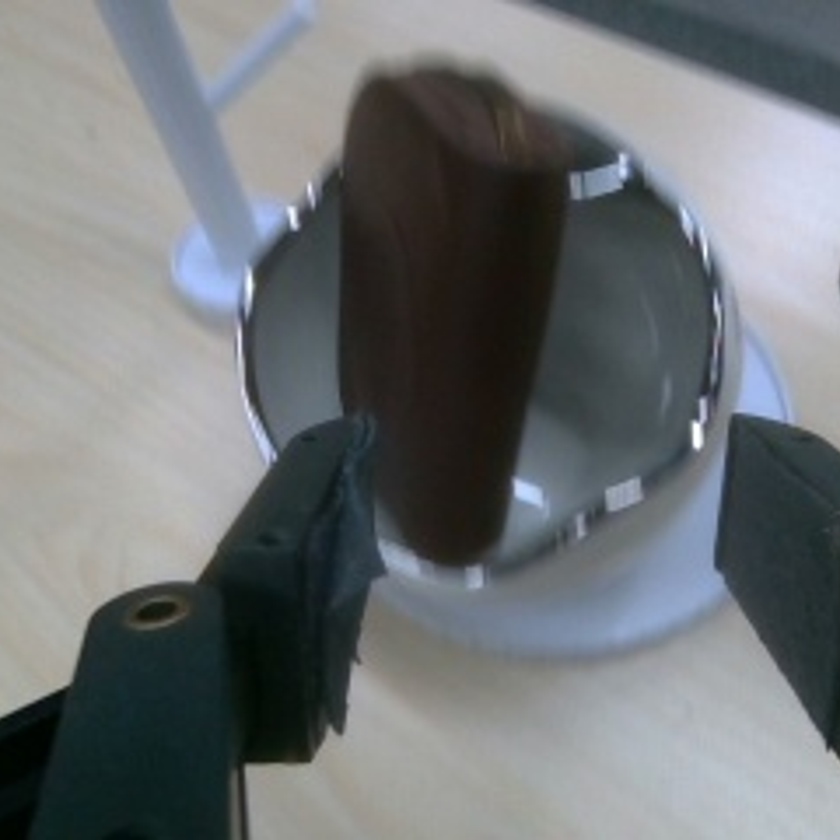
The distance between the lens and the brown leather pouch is 13.7 cm.
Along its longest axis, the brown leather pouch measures 10.5 cm.
